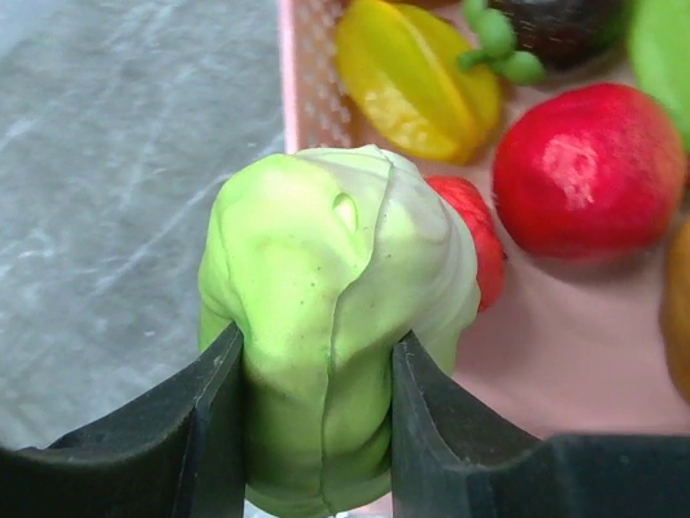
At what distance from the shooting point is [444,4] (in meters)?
0.288

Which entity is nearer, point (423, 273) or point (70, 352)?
point (423, 273)

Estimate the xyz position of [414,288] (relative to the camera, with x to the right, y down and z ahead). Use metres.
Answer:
(0.015, 0.007, 0.126)

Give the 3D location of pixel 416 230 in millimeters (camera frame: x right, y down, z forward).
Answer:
(16, -6, 126)

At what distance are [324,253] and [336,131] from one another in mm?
162

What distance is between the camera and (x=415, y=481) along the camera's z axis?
0.077 m

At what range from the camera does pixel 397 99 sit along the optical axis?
0.263m

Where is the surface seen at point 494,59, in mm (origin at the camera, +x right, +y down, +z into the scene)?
(66, -88, 247)

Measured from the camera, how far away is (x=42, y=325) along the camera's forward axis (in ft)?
1.162

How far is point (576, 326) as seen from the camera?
266mm

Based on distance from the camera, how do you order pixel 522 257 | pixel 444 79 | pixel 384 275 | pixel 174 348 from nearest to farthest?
1. pixel 384 275
2. pixel 444 79
3. pixel 522 257
4. pixel 174 348

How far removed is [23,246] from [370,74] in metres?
0.256

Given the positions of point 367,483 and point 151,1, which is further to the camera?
point 151,1

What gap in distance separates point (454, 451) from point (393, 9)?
0.238 m

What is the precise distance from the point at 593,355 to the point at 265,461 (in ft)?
0.636

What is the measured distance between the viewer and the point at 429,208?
0.132m

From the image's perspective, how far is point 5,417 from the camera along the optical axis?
353 mm

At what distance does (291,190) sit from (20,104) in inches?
13.66

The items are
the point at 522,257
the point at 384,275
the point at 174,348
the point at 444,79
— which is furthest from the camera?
the point at 174,348

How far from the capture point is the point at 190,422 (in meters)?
0.081

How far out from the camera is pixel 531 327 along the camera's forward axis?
272 mm
